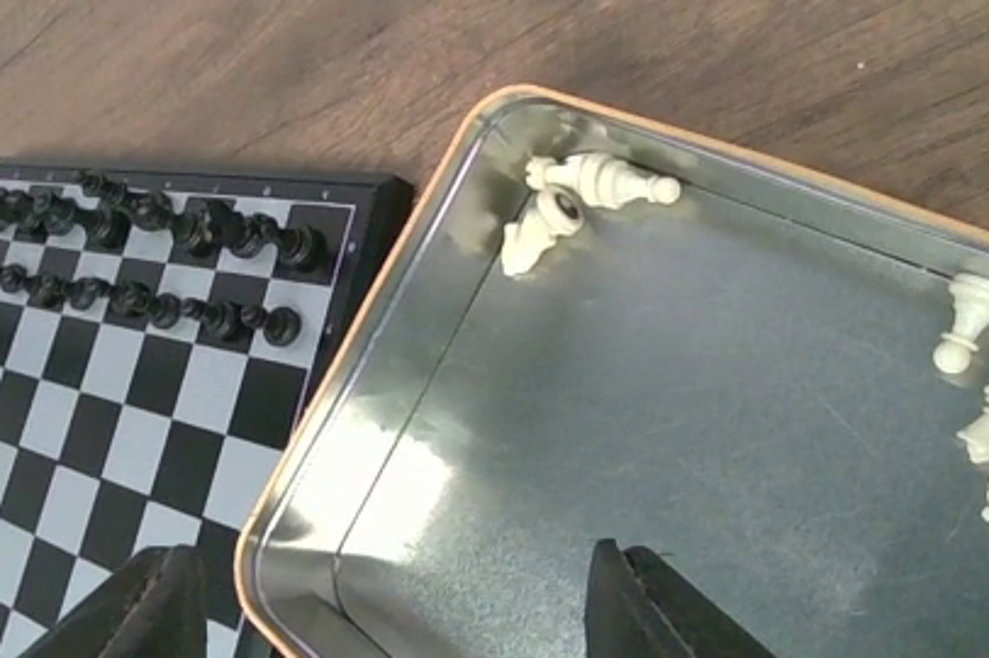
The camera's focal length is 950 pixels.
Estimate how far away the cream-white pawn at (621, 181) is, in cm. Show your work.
Actual span: about 5.0 cm
Edge pixels: (527, 181), (678, 181)
Span in the image = 678 - 527 = 151 px
Depth = focal length * actual span / span in the image = 950 * 5.0 / 151 = 31.5 cm
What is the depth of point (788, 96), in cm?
29.5
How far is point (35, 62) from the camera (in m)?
0.570
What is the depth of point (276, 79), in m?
0.437
